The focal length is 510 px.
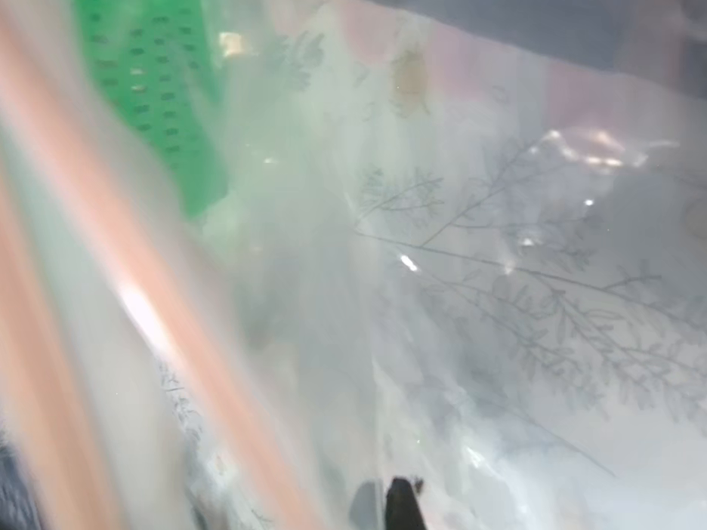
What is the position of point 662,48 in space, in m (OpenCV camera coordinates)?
(0.065, -0.043, 0.101)

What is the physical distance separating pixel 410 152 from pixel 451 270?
0.125 ft

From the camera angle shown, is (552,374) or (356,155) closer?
(552,374)

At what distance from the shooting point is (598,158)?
117mm

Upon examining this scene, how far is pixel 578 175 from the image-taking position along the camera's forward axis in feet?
0.401

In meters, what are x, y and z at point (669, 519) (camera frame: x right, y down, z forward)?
(0.079, 0.058, 0.128)

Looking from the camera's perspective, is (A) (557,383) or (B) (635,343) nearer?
(B) (635,343)

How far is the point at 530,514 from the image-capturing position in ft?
0.534

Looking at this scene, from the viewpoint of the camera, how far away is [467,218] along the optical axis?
15.3 centimetres

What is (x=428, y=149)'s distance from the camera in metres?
0.157

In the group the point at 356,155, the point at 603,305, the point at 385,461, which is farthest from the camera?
the point at 385,461

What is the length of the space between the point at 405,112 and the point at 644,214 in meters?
0.078

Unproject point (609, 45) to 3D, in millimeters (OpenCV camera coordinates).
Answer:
(58, -46, 108)

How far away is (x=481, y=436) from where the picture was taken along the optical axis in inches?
6.75

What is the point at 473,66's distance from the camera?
0.137m

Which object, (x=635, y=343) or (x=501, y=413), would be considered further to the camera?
(x=501, y=413)

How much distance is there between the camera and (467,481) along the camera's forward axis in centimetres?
18.2

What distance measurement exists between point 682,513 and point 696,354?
40mm

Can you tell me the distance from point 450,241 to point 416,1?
0.228ft

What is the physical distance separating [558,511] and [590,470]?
0.020 metres

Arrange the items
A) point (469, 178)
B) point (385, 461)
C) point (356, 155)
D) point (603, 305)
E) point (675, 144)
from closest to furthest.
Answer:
1. point (675, 144)
2. point (603, 305)
3. point (469, 178)
4. point (356, 155)
5. point (385, 461)

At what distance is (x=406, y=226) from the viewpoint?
0.174m

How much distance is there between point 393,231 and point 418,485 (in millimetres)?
95
